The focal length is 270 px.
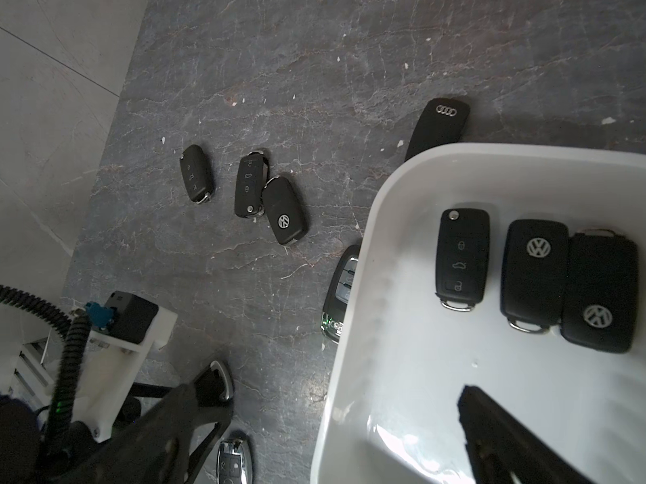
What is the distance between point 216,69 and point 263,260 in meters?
0.253

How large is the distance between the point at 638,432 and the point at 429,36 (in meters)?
0.304

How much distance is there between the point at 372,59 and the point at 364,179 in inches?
4.44

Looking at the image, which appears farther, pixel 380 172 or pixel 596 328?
pixel 380 172

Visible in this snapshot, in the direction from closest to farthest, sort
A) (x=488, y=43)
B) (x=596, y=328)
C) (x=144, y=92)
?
(x=596, y=328)
(x=488, y=43)
(x=144, y=92)

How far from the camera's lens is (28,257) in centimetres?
47.0

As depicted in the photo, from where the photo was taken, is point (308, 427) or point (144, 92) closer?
point (308, 427)

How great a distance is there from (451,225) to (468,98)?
0.105 meters

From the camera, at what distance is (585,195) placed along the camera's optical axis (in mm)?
156

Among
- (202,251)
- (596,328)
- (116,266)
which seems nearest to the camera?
(596,328)

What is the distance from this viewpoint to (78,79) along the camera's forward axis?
462 millimetres

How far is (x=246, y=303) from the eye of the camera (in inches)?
11.45

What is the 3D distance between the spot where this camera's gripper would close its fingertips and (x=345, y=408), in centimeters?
11.9

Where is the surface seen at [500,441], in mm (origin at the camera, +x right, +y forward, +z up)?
(48, 71, -50)

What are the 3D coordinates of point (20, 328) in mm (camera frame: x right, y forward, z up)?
(-520, 483, -139)

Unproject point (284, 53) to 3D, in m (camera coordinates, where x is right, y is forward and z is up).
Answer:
(-0.044, 0.313, 0.202)

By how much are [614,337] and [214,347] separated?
1.077ft

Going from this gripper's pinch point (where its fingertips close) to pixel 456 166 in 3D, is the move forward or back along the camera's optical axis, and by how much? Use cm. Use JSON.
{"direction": "forward", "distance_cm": 7.6}

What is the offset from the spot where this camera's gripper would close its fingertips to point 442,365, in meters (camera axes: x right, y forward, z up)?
(0.086, 0.106, -0.036)

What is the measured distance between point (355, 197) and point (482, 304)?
0.133 m

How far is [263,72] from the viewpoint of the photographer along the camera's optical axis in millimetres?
322

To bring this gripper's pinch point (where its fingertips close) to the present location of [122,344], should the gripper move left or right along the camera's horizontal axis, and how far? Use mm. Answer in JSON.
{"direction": "left", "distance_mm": 152}

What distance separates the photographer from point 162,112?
1.321 ft

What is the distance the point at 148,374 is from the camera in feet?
1.122

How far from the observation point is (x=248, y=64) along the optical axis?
335 mm

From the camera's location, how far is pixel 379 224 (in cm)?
18.0

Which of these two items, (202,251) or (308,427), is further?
(202,251)
